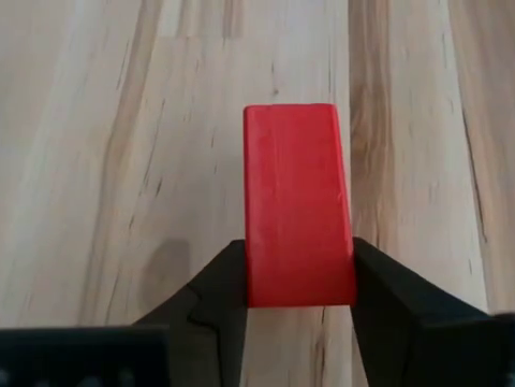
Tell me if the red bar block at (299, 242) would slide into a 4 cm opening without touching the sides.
yes
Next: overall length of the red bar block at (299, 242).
I'd put the red bar block at (299, 242) at 5.9 cm.
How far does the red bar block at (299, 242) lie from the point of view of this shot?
Depth: 9.5 cm.
